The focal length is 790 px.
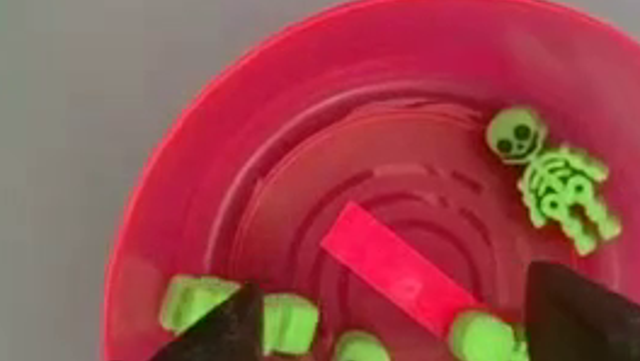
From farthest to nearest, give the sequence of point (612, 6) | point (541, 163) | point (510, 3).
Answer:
point (612, 6) → point (541, 163) → point (510, 3)

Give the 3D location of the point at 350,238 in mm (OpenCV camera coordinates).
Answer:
(7, 13, 174)

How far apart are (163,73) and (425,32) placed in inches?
2.42

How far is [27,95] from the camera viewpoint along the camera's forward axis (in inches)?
6.77

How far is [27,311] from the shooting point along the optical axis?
17.4 centimetres

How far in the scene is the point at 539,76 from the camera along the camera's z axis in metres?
0.155

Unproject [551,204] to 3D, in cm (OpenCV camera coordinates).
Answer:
(4.7, 0.5, 16.2)

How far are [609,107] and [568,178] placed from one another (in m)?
0.017

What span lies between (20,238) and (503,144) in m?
0.107

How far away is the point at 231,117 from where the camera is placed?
14.5cm

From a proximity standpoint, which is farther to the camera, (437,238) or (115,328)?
(437,238)

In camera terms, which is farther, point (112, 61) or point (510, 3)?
point (112, 61)

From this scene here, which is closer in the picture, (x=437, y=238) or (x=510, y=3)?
(x=510, y=3)

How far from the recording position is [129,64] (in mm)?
173

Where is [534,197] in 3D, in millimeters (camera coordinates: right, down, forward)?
(44, 3, 163)

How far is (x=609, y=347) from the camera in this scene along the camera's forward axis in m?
0.080

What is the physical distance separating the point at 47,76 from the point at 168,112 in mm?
28

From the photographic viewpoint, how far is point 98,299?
6.92 inches

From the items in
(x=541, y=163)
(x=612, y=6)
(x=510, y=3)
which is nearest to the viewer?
(x=510, y=3)

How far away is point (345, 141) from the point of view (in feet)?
0.566

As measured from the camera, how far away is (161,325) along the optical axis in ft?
0.476

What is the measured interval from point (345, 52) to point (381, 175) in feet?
0.114

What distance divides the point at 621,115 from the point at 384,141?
1.94 inches
